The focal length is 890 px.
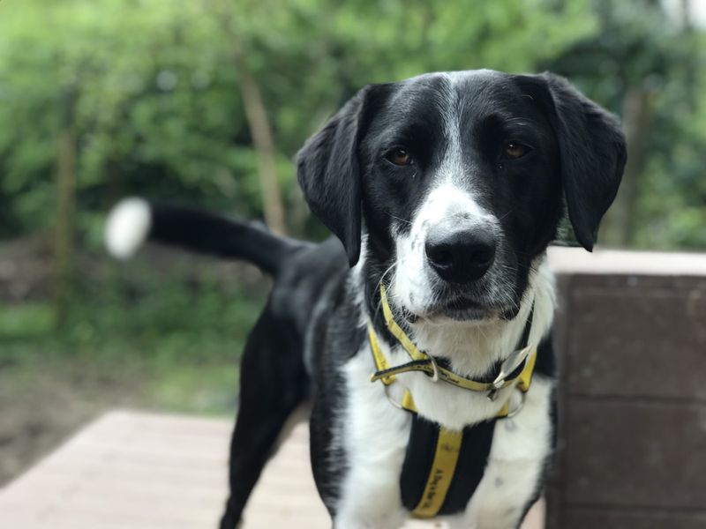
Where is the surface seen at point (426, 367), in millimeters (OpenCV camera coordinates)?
(150, 209, 1802)

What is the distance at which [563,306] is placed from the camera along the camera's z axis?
253 centimetres

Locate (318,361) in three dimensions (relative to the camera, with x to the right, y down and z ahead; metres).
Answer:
(-0.08, 0.23, 2.08)

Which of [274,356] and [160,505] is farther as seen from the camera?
[160,505]

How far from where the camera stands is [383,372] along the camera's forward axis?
1.80 metres

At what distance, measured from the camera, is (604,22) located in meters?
8.66

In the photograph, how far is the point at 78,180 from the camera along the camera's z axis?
22.8 feet

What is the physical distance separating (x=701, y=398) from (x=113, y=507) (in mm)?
2003

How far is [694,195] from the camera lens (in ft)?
32.3

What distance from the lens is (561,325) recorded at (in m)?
2.55

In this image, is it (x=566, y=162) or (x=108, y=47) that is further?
(x=108, y=47)

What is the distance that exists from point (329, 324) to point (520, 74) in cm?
70

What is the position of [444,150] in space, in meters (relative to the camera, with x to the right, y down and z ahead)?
(0.17, -0.22, 1.70)

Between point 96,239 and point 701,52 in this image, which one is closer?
point 96,239

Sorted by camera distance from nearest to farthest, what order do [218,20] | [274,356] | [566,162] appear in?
[566,162] → [274,356] → [218,20]

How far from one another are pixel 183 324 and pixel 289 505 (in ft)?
12.6

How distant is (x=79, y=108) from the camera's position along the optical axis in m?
6.60

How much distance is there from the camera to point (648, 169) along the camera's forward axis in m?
9.63

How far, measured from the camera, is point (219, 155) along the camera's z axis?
22.3 ft

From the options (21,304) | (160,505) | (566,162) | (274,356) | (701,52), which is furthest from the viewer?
(701,52)

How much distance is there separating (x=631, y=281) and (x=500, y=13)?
303 cm

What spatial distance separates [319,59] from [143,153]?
1.64 m

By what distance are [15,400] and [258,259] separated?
10.6 feet
